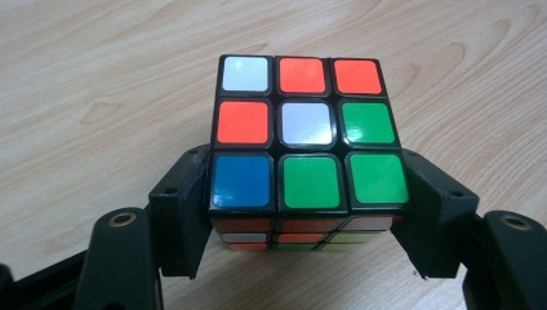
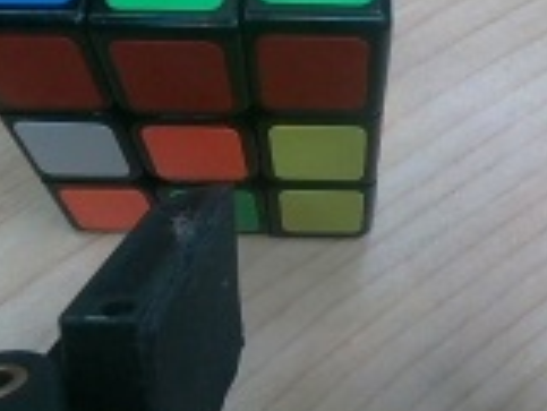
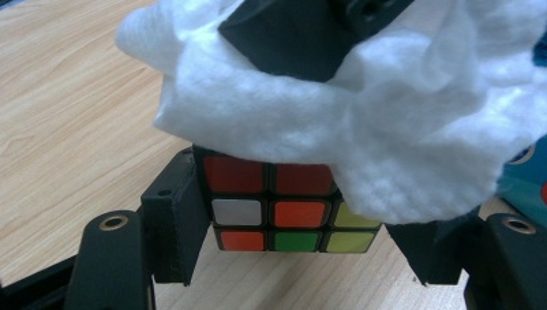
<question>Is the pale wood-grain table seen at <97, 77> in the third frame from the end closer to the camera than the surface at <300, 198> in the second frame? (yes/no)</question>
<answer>no</answer>
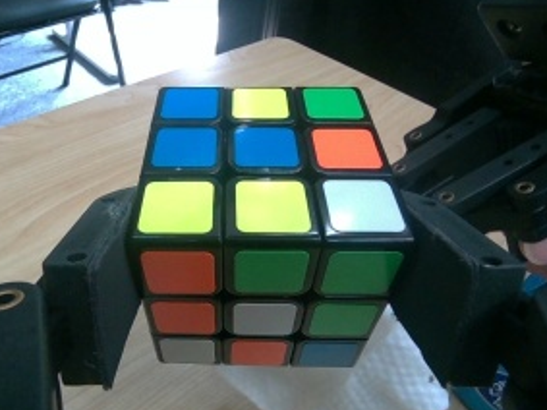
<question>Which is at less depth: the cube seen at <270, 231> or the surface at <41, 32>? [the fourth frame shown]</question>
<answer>the cube seen at <270, 231></answer>
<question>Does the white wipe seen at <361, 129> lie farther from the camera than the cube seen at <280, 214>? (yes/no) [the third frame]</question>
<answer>no</answer>
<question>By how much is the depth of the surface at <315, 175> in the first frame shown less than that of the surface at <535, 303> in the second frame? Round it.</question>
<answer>2 inches</answer>
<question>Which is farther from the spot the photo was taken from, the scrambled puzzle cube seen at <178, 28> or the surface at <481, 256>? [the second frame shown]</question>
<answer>the surface at <481, 256></answer>
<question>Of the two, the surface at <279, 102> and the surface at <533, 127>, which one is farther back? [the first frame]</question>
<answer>the surface at <533, 127></answer>
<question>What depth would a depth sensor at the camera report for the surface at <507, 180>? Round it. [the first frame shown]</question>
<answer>6 inches</answer>
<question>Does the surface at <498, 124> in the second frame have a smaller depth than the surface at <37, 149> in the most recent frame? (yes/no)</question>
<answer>yes</answer>
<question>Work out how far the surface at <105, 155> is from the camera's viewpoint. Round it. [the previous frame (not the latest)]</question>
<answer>7 inches</answer>
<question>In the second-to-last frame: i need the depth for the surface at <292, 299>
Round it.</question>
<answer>5 inches</answer>
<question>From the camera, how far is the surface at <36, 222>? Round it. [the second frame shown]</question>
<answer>6 inches</answer>
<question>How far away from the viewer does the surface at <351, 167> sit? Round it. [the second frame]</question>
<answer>5 inches</answer>
